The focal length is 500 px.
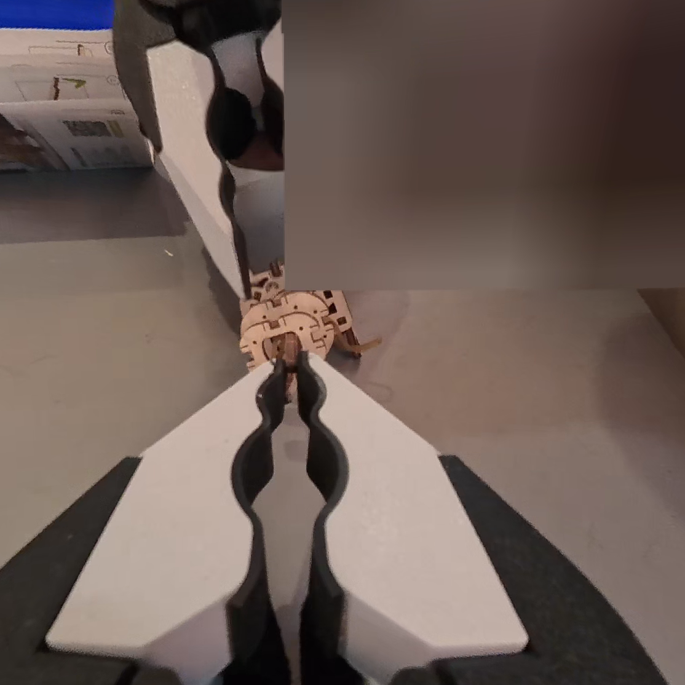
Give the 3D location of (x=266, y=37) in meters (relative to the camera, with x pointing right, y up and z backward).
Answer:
(-0.031, 0.112, -0.205)

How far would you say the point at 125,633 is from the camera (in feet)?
0.188

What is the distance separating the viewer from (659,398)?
25.1 cm

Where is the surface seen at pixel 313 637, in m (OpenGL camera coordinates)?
(-0.010, -0.099, -0.151)

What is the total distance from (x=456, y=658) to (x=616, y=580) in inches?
6.17

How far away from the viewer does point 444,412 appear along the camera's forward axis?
22.8cm

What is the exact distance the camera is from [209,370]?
0.749 ft

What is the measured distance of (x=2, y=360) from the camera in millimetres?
216

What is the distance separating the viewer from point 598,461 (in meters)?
0.220

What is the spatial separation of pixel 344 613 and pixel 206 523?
0.027 m

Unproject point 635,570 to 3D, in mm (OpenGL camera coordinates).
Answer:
(107, -87, -186)

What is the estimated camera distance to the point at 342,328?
21.7 cm

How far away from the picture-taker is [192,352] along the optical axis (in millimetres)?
235

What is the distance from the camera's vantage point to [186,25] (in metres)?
0.207
